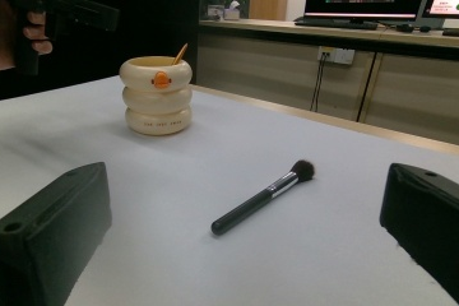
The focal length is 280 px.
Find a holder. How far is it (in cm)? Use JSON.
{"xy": [157, 96], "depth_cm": 37.5}
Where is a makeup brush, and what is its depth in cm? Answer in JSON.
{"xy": [262, 196], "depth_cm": 27.0}
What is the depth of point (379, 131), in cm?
49.4
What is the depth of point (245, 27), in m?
1.256
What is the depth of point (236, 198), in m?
0.284
